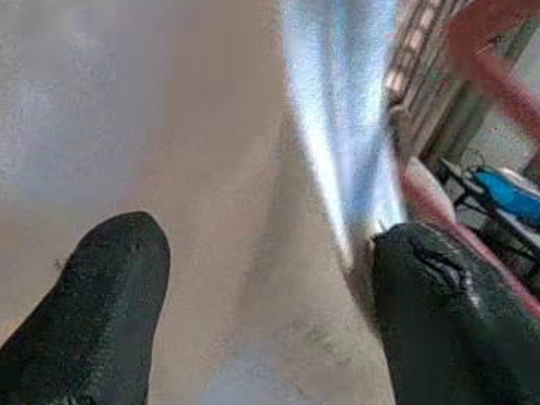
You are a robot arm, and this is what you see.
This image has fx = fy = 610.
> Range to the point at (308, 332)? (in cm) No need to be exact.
11 cm.
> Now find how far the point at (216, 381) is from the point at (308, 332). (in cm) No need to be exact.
3 cm.
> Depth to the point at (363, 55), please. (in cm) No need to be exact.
10 cm.
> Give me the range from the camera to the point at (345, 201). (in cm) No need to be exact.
10 cm.
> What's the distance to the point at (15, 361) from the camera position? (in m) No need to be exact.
0.06 m.
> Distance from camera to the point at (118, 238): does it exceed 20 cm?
No.
